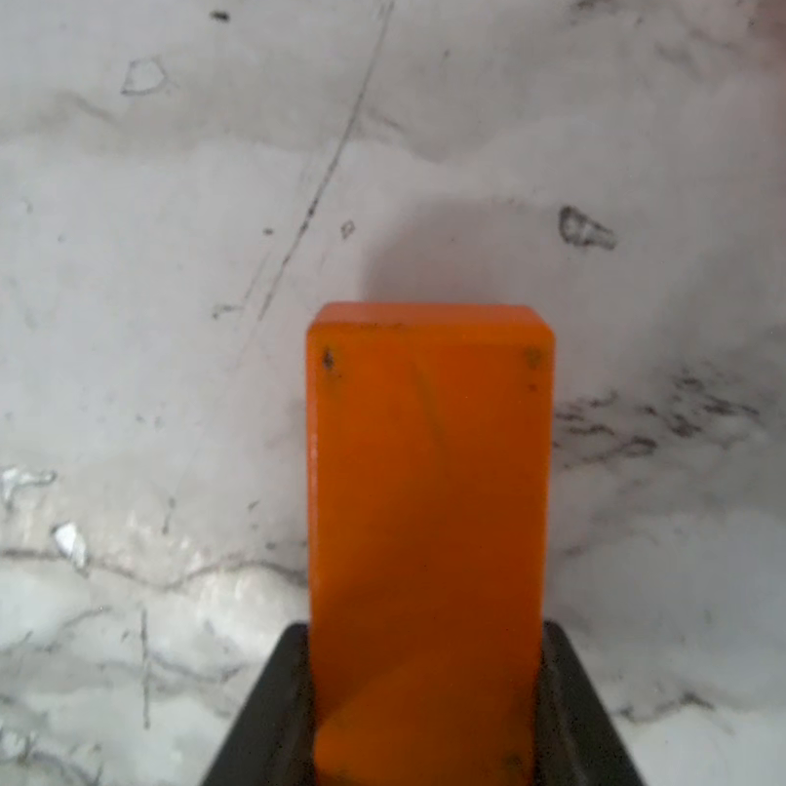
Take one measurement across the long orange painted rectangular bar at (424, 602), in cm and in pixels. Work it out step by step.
Actual size ≈ 2.8 cm
Opposite edges: (311, 602), (541, 602)
Size in the image = 541 - 311 = 230 px
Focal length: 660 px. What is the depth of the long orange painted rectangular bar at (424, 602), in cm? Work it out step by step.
Distance = focal length * actual size / size in the image = 660 * 2.8 / 230 = 8.0 cm
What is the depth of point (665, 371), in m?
0.10
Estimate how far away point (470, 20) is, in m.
0.09
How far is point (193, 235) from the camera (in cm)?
9.3
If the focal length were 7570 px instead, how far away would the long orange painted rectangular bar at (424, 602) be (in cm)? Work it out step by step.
Distance = focal length * actual size / size in the image = 7570 * 2.8 / 230 = 92.2 cm
